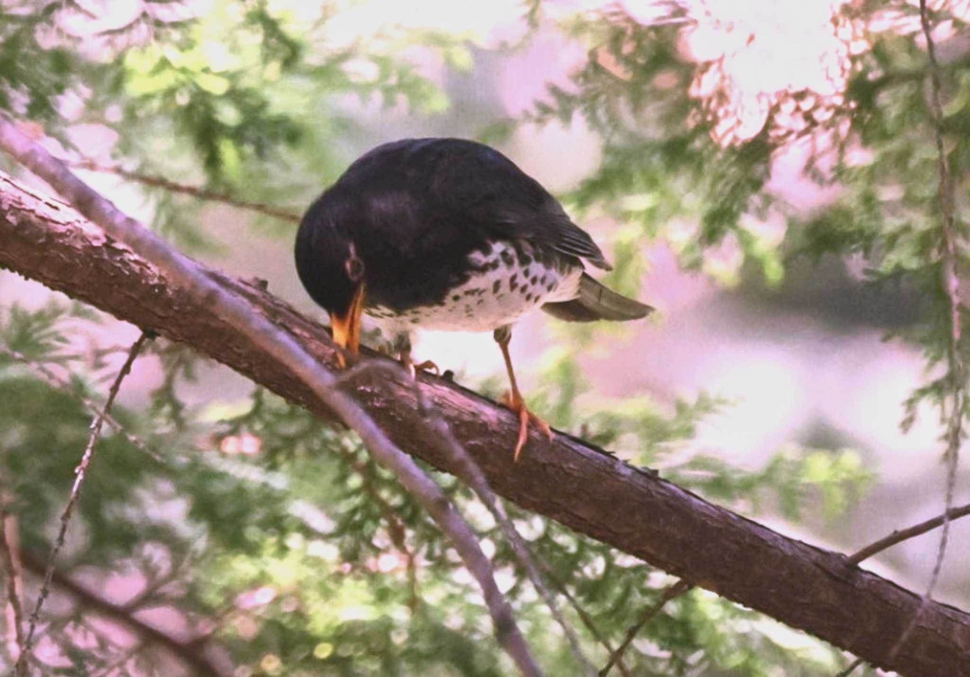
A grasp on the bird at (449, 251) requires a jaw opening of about 4 inches.
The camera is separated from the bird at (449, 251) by 23 inches.
